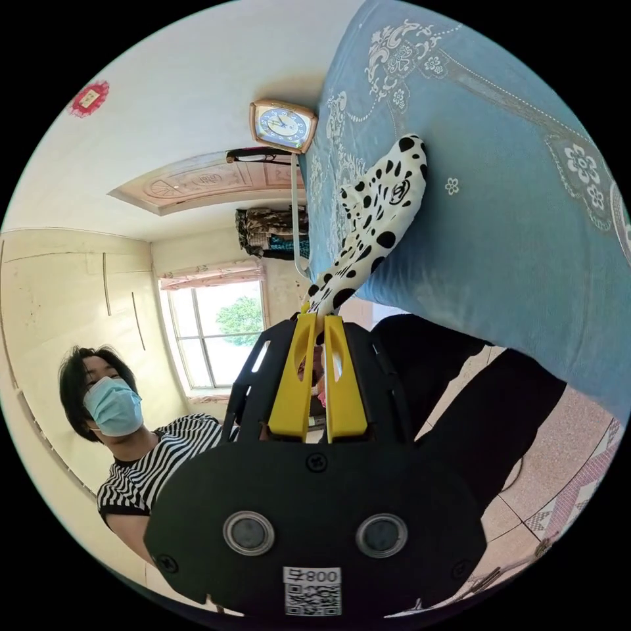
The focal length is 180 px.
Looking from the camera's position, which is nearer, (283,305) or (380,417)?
(380,417)

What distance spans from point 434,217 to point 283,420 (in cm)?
28.1

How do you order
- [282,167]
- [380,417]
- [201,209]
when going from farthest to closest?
1. [201,209]
2. [282,167]
3. [380,417]

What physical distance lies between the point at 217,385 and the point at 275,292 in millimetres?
2805

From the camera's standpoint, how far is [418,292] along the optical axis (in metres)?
0.261

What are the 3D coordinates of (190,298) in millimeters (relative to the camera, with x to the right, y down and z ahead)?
(-2766, -489, 3429)

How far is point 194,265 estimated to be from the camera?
3.050 m

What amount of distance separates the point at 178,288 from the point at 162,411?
102.74 inches

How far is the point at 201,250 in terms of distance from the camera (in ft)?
9.826

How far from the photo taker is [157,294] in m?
3.030

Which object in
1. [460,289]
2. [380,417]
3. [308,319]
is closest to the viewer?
[380,417]

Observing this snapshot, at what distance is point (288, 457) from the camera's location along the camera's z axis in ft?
0.148

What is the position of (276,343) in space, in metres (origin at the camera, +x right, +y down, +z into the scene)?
(-0.022, 0.012, 0.094)

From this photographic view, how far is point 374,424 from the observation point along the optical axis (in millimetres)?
59

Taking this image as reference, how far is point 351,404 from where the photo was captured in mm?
68

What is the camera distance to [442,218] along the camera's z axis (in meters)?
0.185

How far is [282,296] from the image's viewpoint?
361.7cm

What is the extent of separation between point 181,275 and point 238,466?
160.40 inches

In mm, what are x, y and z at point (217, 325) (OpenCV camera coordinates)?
(-2200, 95, 3688)

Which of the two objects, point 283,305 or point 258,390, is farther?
point 283,305

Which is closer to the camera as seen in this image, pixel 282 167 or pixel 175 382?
pixel 282 167

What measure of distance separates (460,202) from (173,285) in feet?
13.975

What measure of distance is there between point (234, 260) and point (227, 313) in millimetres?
1139
